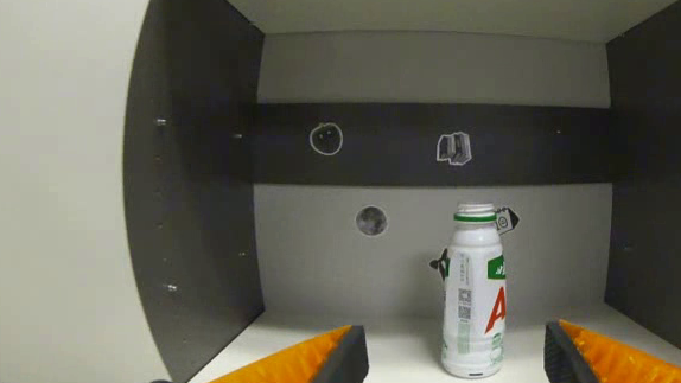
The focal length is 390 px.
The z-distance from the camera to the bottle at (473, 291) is 319mm.
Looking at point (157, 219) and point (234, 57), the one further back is point (234, 57).
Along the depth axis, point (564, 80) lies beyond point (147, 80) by 157mm.
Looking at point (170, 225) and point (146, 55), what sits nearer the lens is point (146, 55).
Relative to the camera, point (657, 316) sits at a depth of 299mm.
